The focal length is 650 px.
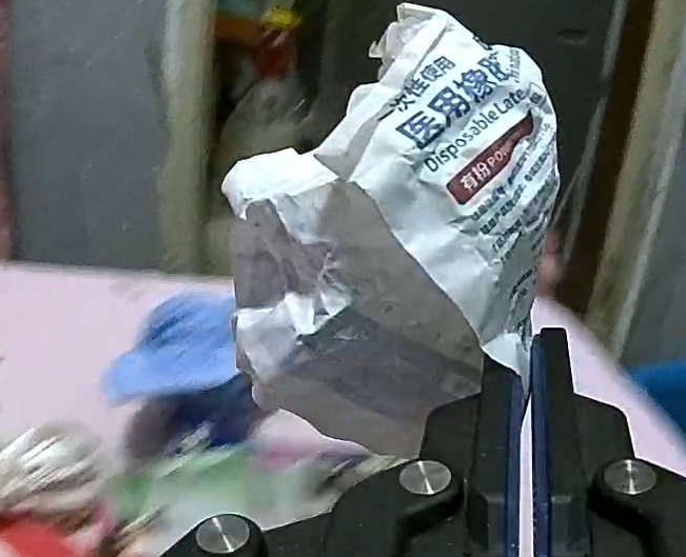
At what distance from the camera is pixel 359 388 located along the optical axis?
12.8 cm

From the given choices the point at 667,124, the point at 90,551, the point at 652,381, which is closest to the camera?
the point at 90,551

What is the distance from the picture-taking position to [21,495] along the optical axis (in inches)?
8.81

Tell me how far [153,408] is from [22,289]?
149 mm

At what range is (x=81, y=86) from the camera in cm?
74.0

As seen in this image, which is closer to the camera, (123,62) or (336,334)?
(336,334)

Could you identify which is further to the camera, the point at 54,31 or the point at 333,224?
the point at 54,31

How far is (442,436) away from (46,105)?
0.790 m

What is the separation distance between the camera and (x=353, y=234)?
110mm

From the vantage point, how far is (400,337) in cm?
11.7

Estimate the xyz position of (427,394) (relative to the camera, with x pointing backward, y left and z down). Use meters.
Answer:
(-0.123, -0.016, 0.022)

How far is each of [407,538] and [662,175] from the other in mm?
1040

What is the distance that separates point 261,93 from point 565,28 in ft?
2.732

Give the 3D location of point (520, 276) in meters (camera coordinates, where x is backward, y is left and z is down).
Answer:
(-0.113, -0.032, 0.000)

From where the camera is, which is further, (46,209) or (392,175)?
(46,209)

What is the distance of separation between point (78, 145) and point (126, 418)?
0.569 metres

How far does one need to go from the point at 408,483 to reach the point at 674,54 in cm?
100.4

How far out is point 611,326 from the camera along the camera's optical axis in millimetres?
1102

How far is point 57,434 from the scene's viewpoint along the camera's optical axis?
0.815 feet

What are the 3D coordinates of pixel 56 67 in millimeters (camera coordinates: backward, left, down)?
(-720, 371, -238)

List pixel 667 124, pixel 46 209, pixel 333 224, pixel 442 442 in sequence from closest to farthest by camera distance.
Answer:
pixel 442 442
pixel 333 224
pixel 46 209
pixel 667 124

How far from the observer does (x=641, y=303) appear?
1.081m

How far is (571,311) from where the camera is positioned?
1.175 metres
